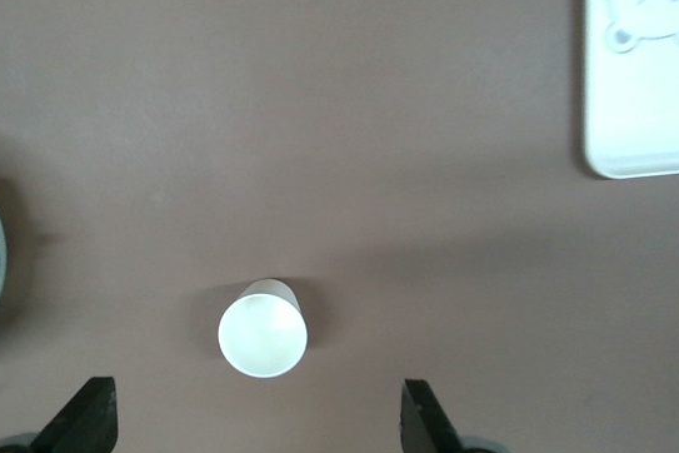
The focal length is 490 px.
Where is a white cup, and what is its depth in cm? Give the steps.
Location: (261, 328)
Edges: (232, 365), (297, 300)
Size in the image = √((297 − 232)² + (365 − 300)²) = 92 px
Physical size ≈ 7.9 cm
Depth = focal length × physical size / size in the image = 490 × 7.9 / 92 = 42.1 cm
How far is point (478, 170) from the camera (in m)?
0.475
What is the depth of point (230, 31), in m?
0.460
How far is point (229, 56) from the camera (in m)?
0.464
